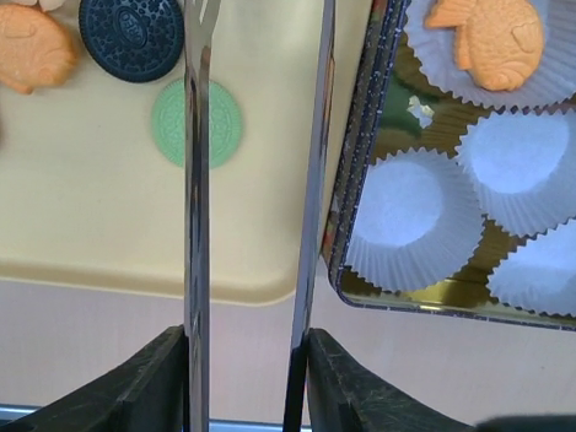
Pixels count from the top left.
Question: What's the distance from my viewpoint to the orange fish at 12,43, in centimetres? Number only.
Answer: 20.4

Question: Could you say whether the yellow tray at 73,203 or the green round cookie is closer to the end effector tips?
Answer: green round cookie

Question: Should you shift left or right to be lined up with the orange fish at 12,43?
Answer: left

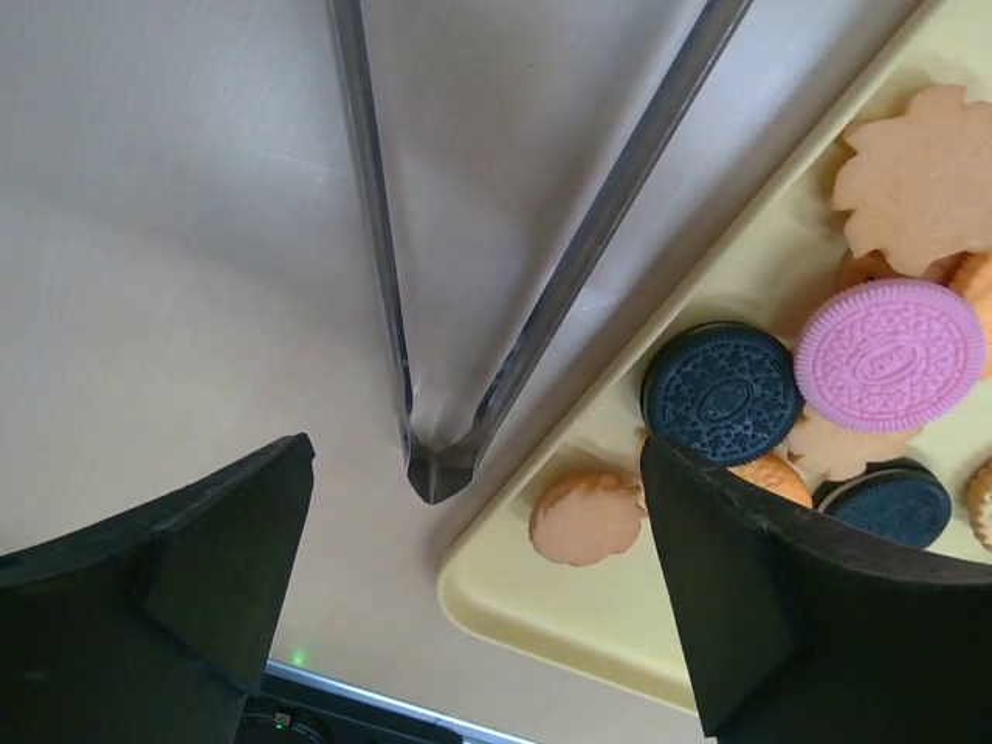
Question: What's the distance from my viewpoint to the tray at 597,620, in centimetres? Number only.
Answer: 26.3

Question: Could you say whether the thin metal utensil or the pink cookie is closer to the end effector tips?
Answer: thin metal utensil

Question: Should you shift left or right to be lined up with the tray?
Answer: right

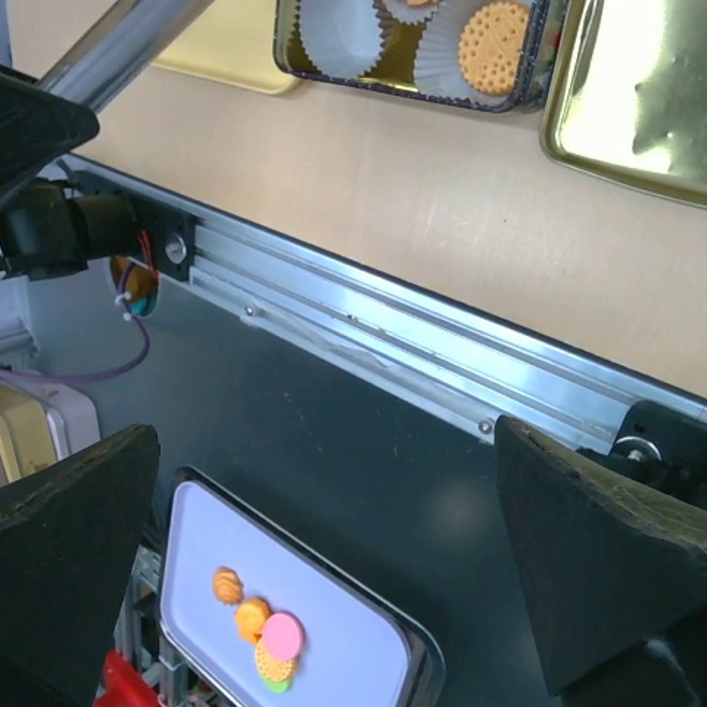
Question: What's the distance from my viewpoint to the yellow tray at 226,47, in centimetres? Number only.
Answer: 46.2

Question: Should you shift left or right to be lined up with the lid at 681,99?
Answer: right

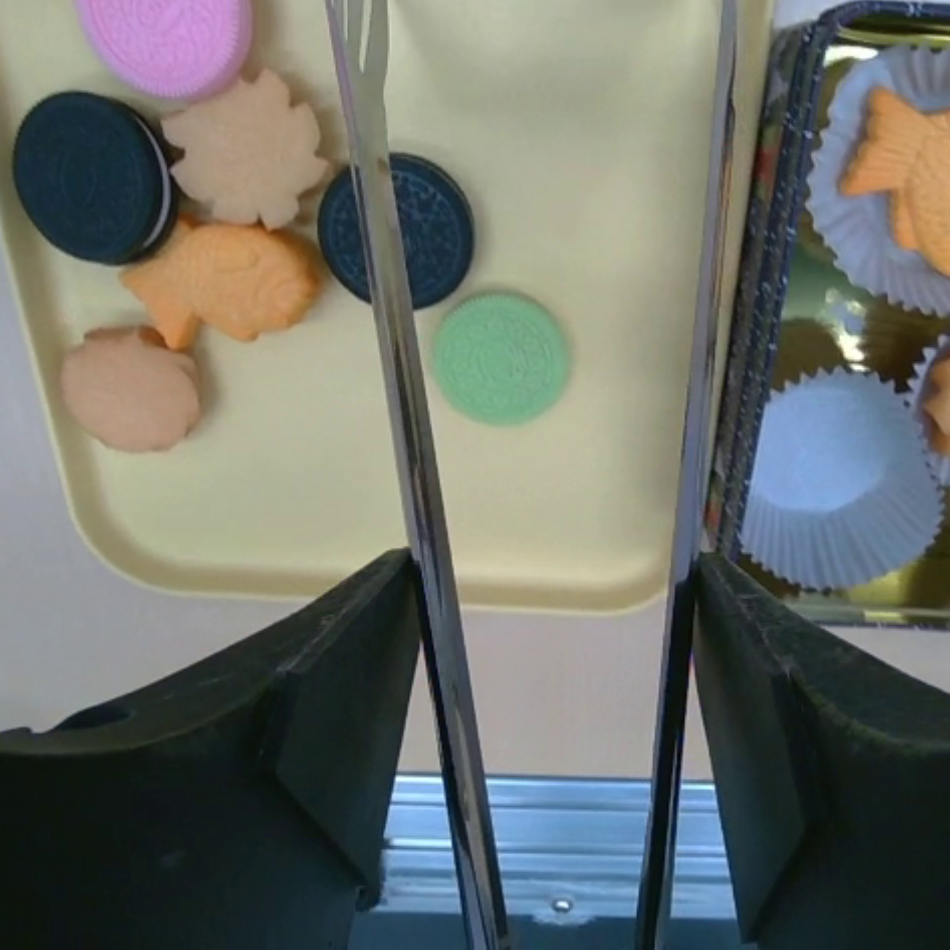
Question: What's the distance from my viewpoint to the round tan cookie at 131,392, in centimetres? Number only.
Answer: 25.0

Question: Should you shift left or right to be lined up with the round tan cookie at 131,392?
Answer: left

